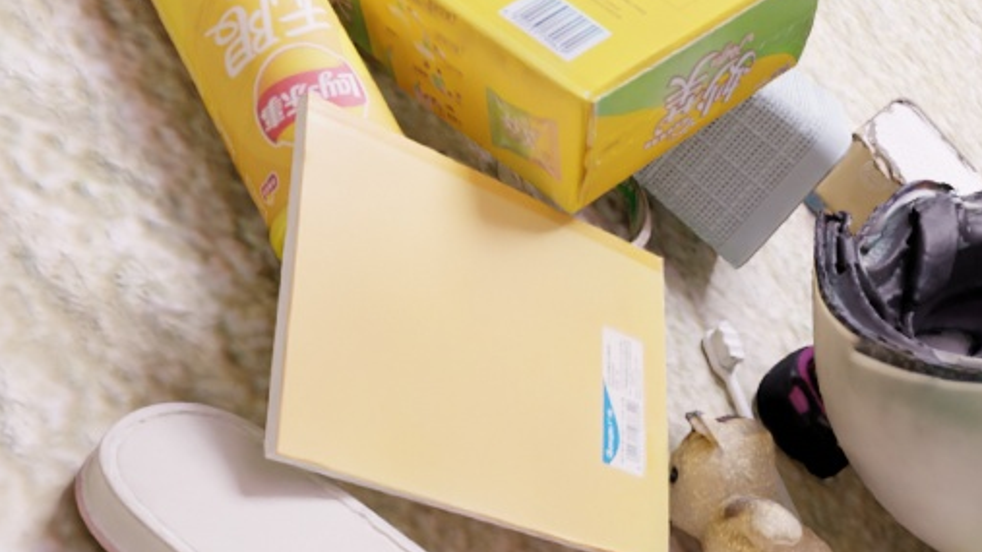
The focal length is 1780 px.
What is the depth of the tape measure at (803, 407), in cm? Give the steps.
Endpoints: (787, 355), (825, 479)
Actual size ≈ 6.4 cm
Apparent size = √((825 − 787)² + (479 − 355)²) = 130 px
Distance from the camera = focal length × actual size ÷ apparent size = 1780 × 6.4 ÷ 130 = 87.6 cm
